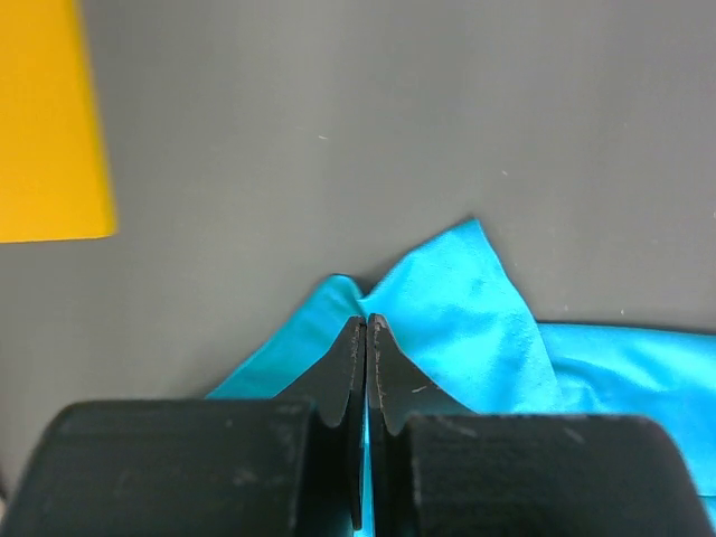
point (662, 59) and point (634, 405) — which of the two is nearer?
point (662, 59)

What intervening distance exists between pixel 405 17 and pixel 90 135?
0.198m

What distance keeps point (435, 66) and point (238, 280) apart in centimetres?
17.7

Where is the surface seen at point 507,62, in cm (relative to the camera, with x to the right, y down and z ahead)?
(8.3, -11.9, 24.9)

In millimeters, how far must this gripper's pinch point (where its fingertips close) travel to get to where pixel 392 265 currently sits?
132

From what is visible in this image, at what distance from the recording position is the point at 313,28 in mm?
247

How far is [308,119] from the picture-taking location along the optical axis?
0.259 meters

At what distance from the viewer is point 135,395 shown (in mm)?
303

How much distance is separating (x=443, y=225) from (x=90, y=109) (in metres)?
0.223

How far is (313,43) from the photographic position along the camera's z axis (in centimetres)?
24.9

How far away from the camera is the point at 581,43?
246mm

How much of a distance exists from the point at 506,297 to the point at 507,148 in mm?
92

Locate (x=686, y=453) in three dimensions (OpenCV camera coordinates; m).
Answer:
(0.223, 0.127, 0.299)

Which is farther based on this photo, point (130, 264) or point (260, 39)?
point (130, 264)

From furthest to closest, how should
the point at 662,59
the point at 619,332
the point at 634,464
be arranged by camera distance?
the point at 619,332 → the point at 662,59 → the point at 634,464

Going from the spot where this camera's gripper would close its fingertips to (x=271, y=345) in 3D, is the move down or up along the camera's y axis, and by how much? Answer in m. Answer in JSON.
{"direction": "down", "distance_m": 0.031}

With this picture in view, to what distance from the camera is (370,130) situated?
0.852 ft

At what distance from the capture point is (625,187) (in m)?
0.265

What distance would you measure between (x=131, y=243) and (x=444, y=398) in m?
0.257

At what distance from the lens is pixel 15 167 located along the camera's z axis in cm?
26.3

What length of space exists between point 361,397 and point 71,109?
0.272m

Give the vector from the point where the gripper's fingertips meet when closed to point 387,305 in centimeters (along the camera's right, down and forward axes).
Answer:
(1.4, 0.4, 12.8)

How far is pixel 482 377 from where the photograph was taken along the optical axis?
281mm

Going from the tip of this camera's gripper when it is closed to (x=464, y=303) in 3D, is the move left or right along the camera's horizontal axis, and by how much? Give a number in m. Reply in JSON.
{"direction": "right", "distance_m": 0.064}

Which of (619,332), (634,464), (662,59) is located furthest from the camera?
(619,332)

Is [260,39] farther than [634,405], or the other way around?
[634,405]

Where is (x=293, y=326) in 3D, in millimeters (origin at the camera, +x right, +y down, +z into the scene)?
(-45, 36, 280)
